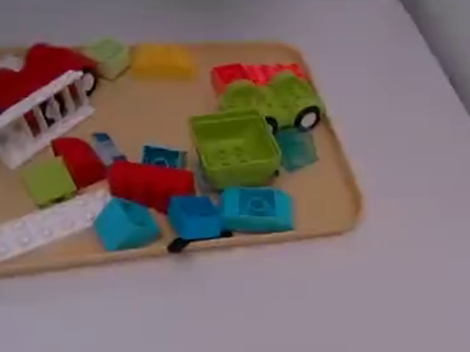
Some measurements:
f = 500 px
Input: On the screen, which way vertically is the paler yellow block at pixel 154,59 from the bright green block at pixel 48,181? Up or down?
Output: Up.
Input: In the camera view, which way is the paler yellow block at pixel 154,59 from the bright green block at pixel 48,181: left or right?
Output: Right.
Input: Quick check: is the bright green block at pixel 48,181 less than 1.4 cm wide? True or false?
Output: False.
